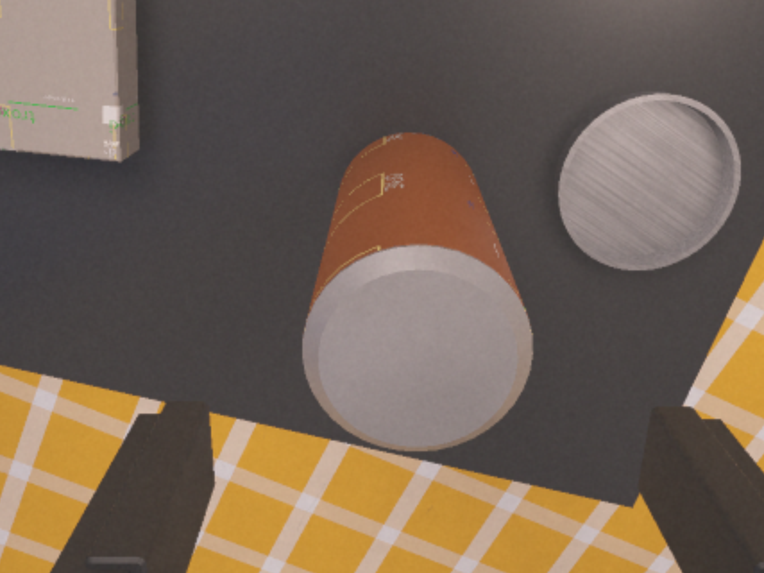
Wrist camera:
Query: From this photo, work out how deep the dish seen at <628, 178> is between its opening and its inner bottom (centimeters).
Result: 0.9
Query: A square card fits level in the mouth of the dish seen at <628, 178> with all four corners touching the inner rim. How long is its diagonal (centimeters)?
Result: 6.1
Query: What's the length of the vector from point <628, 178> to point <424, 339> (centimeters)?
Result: 15.4
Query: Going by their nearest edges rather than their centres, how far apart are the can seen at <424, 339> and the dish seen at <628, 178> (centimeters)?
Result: 2.8
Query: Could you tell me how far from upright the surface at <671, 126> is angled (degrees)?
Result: 90
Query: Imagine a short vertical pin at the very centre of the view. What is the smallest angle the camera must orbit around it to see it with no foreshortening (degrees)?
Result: 68
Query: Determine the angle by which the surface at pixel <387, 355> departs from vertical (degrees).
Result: 90
